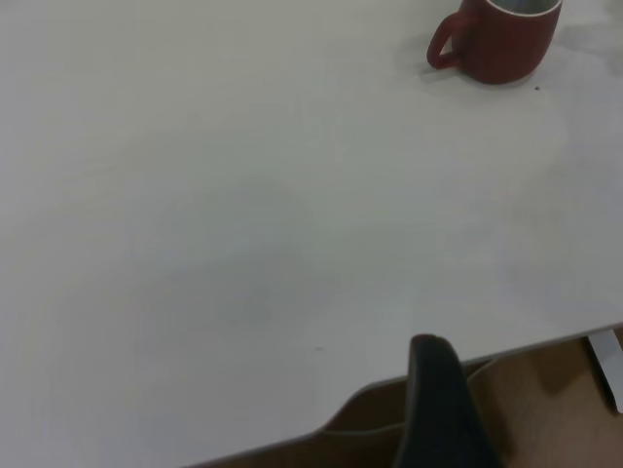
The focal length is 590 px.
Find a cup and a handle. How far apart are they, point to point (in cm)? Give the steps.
Cup: at (500, 38), depth: about 53.4 cm
Handle: at (461, 19), depth: about 53.2 cm
Offset in the image plane: about 3.8 cm
Depth offset = 53.4 - 53.2 = 0.2 cm
Total distance = sqrt(offset in the image plane^2 + depth offset^2) = sqrt(3.8^2 + 0.2^2) = 3.8 cm
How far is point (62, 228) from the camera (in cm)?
50.0
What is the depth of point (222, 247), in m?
0.498
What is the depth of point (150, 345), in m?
0.458
